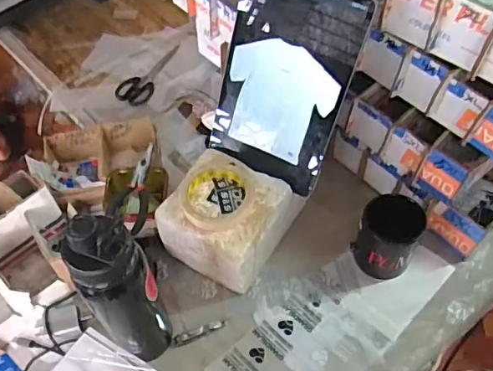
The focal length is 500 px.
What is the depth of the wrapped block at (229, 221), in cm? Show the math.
Edge pixels: (261, 172), (197, 272)
Physical size across the view ≈ 16.6 cm
Size in pixels = √((261 − 197)² + (272 − 172)²) = 119 px
Depth = focal length × physical size / size in pixels = 500 × 16.6 / 119 = 69.7 cm
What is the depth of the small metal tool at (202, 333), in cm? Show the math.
Edge pixels: (172, 343), (225, 322)
Physical size across the view ≈ 7.9 cm
Size in pixels = √((225 − 172)² + (343 − 322)²) = 57 px
Depth = focal length × physical size / size in pixels = 500 × 7.9 / 57 = 69.3 cm
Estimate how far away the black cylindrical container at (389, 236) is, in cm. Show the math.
Edge pixels: (406, 196), (367, 275)
Physical size across the view ≈ 12.2 cm
Size in pixels = √((406 − 367)² + (275 − 196)²) = 88 px
Depth = focal length × physical size / size in pixels = 500 × 12.2 / 88 = 69.3 cm
